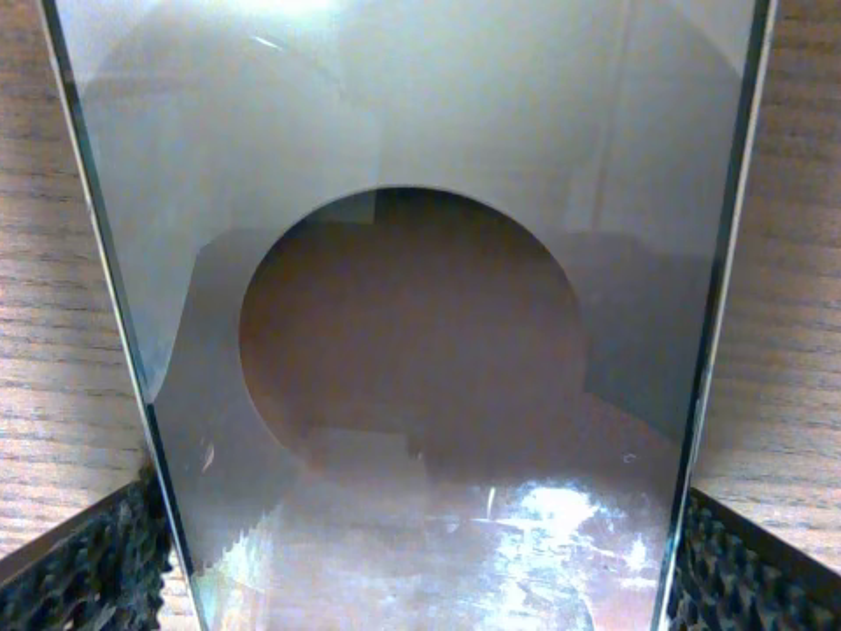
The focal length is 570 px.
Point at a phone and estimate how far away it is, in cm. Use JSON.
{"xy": [414, 186], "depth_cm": 6.9}
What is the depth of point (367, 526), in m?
0.088
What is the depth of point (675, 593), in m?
0.090
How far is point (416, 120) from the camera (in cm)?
6.6
